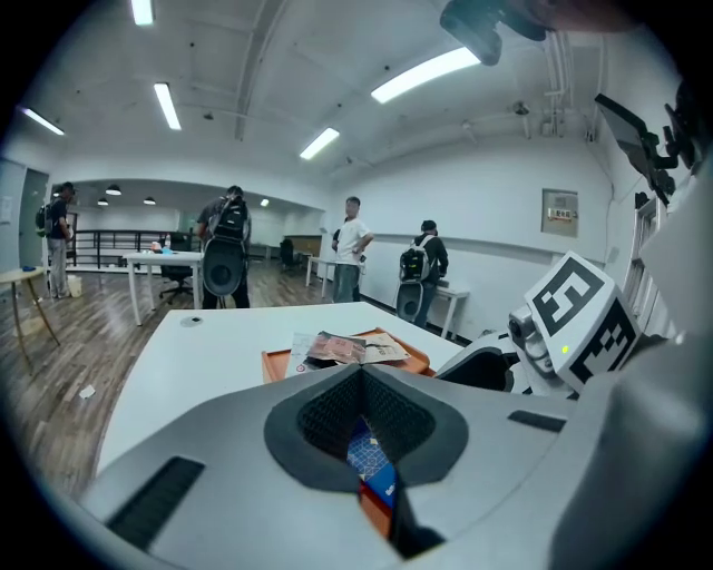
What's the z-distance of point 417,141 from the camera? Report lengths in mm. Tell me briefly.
The depth of point 417,141 is 2374 mm.
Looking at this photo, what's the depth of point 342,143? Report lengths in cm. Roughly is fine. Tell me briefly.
The z-distance from the camera to point 342,143 is 287 cm.
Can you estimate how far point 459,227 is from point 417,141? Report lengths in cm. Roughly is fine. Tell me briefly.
The distance of point 417,141 from point 459,227 is about 174 cm.
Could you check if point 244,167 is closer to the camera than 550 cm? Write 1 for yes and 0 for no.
1
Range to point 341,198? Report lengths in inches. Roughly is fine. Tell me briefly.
Measured from the camera, point 341,198 is 166 in away.
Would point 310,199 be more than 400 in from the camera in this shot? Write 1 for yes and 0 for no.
0
